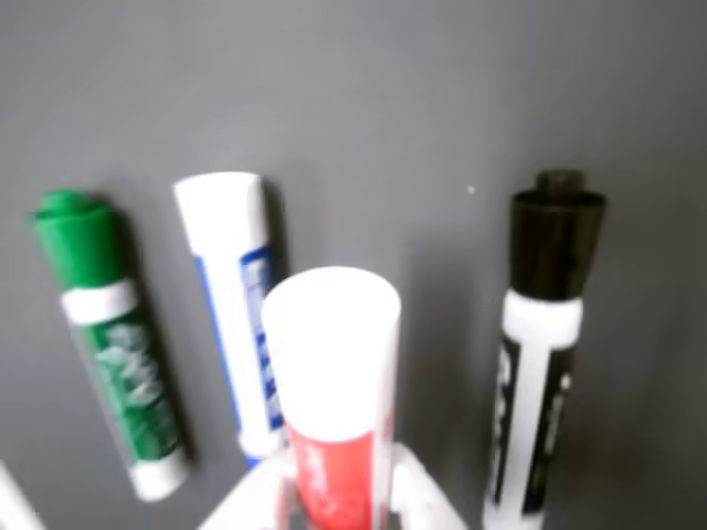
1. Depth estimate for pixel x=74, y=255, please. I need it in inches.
Depth: 4.3 in.
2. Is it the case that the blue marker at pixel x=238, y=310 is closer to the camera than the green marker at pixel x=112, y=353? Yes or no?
yes
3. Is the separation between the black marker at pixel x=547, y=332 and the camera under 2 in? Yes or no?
no
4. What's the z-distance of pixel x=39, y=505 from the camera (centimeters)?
I'd estimate 22.1 cm.
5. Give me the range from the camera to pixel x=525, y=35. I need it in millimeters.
Depth: 76 mm.
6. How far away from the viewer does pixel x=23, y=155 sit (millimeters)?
115 mm or so.
